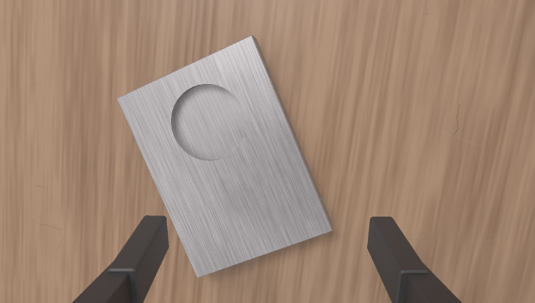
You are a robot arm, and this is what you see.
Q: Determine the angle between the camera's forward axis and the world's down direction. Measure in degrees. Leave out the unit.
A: 11
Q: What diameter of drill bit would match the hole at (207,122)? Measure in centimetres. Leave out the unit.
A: 3.7
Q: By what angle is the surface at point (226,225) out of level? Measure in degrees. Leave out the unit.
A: 0
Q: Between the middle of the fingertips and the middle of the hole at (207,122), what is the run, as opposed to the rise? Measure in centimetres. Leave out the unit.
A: 5.2
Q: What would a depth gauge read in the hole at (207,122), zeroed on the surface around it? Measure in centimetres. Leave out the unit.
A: 0.5
